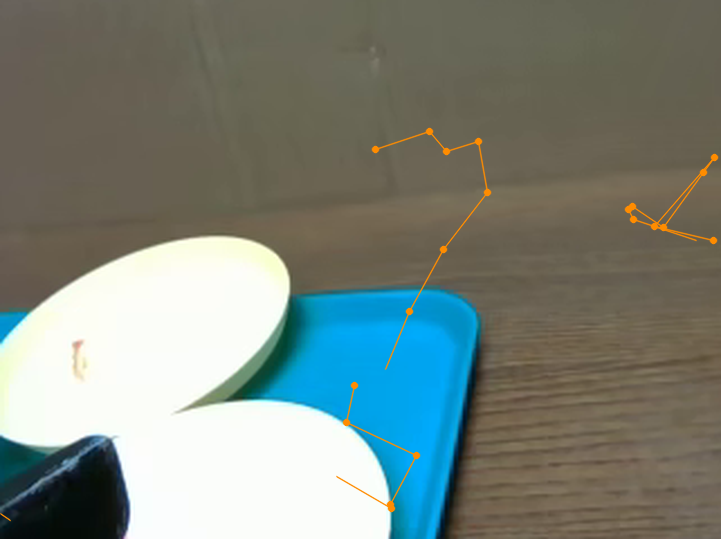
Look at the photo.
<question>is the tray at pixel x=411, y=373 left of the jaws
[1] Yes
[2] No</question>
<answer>1</answer>
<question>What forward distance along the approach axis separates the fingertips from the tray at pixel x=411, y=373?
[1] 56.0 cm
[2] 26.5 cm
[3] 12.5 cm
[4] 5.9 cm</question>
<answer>2</answer>
